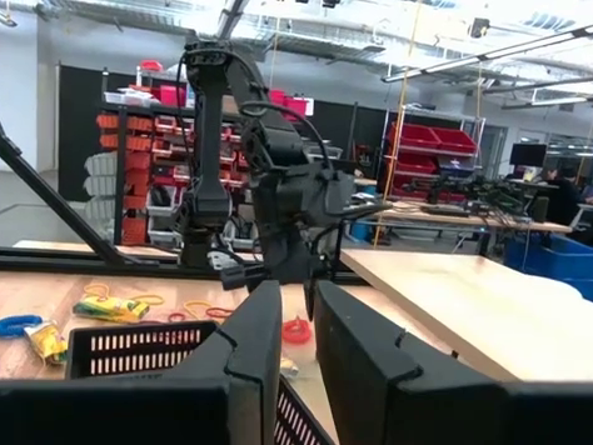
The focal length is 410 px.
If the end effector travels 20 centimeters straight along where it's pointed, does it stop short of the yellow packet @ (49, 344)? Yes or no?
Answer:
yes
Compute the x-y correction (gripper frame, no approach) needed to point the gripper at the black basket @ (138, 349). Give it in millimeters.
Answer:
The alignment correction needed for the black basket @ (138, 349) in the end effector's frame is 137 millimeters left and 217 millimeters down.
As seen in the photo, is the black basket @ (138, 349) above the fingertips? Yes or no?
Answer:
No.
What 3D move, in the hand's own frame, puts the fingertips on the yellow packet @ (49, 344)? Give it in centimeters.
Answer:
You'd move 23.6 centimeters left, 21.7 centimeters down and 26.8 centimeters forward.
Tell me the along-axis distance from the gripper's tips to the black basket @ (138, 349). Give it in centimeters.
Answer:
Something like 26.1 centimeters.
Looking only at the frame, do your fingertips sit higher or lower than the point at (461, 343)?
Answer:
In the frame, the fingertips appear higher than the point at (461, 343).
